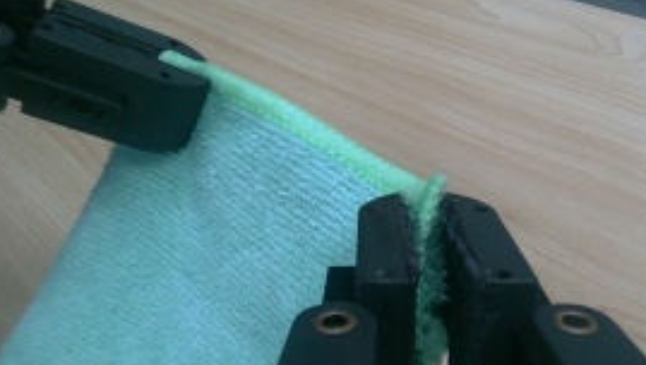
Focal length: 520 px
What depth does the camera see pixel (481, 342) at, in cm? Around 7.3 cm.
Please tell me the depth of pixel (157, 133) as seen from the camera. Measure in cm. I'd say 13.0 cm.
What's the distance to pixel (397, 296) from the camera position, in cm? Pixel (397, 296) sits about 7.3 cm away.
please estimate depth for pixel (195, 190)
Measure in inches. Maybe 5.3 in.
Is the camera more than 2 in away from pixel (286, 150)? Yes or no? Yes
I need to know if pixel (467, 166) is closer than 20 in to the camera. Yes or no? Yes
